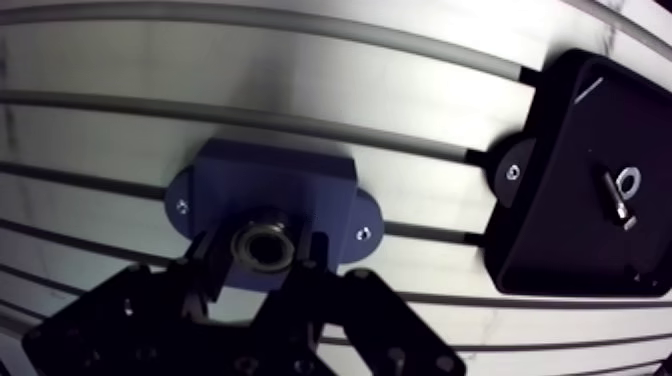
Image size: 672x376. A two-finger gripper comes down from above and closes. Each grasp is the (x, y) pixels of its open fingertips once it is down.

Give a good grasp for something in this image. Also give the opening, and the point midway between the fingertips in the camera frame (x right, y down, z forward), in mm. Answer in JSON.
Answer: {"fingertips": [[589, 213], [625, 174]], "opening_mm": 36, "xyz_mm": [174, -3, 196]}

